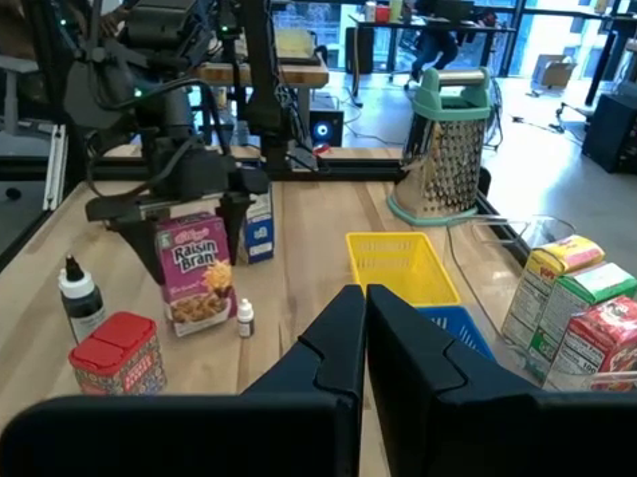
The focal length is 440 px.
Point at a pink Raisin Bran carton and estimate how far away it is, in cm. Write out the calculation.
Location: (197, 291)
Endpoints: (165, 278), (230, 268)
Size in pixels = √((230 - 165)² + (278 - 268)²) = 66 px
Actual size ≈ 6.9 cm
Depth = focal length × actual size / size in pixels = 440 × 6.9 / 66 = 46.0 cm
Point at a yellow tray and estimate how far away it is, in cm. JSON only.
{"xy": [394, 261], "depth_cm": 60.5}
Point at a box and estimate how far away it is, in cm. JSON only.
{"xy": [612, 335], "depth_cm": 34.4}
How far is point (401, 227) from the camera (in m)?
0.73
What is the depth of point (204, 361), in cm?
46.1
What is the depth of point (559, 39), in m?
4.56
